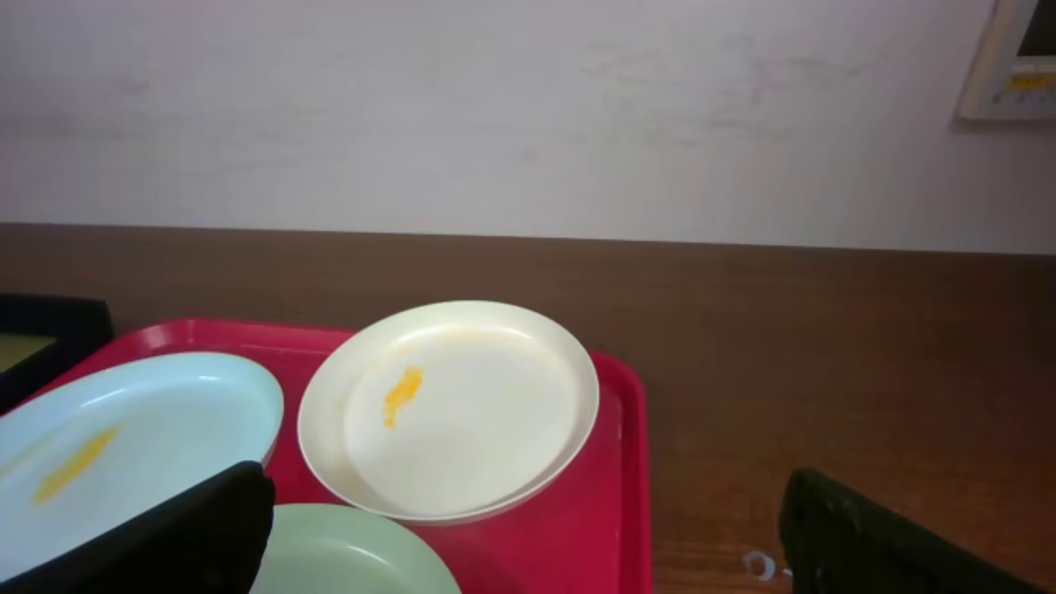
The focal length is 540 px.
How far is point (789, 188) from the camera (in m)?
0.568
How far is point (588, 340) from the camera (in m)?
0.442
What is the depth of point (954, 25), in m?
0.477
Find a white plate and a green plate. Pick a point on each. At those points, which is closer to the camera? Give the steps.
White plate: pixel (489, 429), depth: about 34.5 cm
Green plate: pixel (342, 550), depth: about 26.7 cm
Depths: 26.7 < 34.5
Closer: green plate
